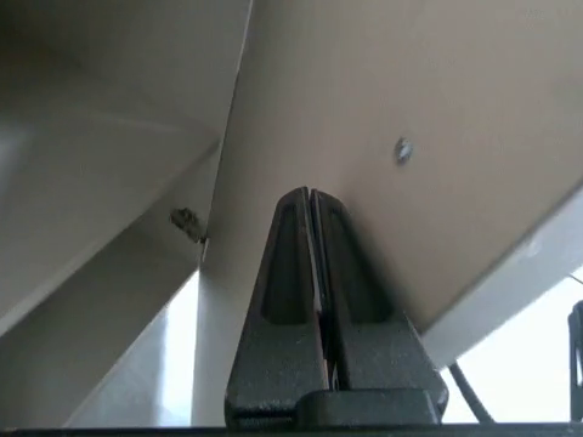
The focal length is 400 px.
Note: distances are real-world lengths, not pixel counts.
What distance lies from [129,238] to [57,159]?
272 millimetres

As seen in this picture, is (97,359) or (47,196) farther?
(97,359)

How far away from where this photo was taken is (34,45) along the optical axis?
1.655 feet

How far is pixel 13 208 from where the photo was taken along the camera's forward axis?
1.036ft

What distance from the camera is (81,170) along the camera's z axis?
0.370m

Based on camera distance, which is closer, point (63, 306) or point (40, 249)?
point (40, 249)

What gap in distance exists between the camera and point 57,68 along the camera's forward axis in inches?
18.97

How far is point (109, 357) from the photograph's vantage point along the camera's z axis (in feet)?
1.618

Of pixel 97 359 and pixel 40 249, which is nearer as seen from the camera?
pixel 40 249

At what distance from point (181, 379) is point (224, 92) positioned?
490 millimetres

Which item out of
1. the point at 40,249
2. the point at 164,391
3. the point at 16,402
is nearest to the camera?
the point at 40,249

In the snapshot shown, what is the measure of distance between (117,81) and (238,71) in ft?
0.586

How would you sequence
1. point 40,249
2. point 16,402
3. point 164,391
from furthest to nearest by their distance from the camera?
1. point 164,391
2. point 16,402
3. point 40,249

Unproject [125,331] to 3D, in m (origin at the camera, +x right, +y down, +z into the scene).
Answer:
(-0.224, 0.153, 0.522)

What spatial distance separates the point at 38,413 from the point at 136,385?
21.2 cm

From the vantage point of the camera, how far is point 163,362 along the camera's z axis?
0.655m

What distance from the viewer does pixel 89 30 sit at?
0.472m

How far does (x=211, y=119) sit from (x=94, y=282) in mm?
290

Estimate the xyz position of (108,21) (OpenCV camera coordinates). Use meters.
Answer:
(-0.214, -0.231, 0.455)

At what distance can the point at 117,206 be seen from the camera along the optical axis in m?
0.351

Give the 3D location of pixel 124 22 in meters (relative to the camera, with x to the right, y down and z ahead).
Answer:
(-0.192, -0.225, 0.447)

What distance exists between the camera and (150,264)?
1.994ft

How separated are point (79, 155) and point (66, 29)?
21.1 centimetres
